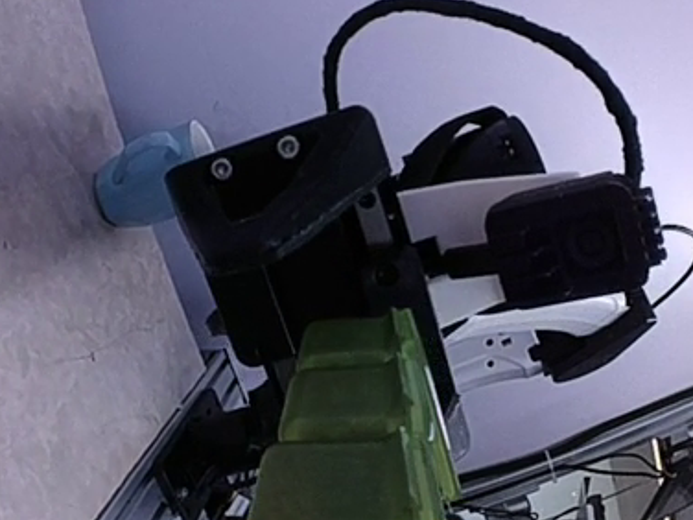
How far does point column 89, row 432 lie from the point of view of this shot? approximately 44.3 cm
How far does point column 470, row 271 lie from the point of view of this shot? approximately 21.7 cm
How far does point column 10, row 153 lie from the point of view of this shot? approximately 45.1 cm
